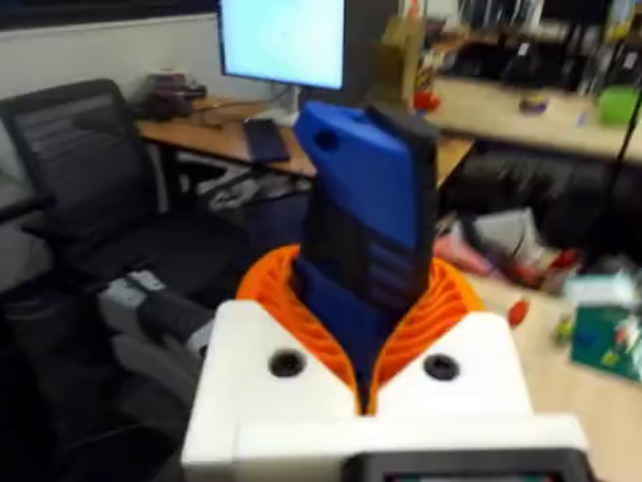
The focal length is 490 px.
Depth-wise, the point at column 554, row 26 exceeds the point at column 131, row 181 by 2.85 m.
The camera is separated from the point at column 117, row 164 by 1.93 m.
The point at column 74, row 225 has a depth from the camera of 1.56 m.
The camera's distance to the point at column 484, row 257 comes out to 1.11 m.
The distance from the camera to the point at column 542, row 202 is 2.64 m.
